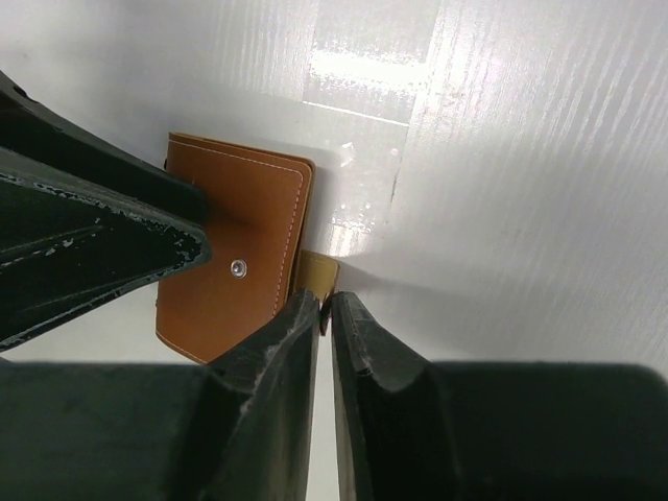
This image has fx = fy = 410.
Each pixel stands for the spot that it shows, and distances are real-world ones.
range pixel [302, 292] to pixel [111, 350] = 18.1 centimeters
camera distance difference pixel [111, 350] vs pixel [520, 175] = 9.1 centimeters
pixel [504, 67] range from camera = 15.4 centimeters
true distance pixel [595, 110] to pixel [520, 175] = 3.4 centimeters
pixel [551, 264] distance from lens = 16.5 centimeters
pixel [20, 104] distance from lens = 14.7 centimeters
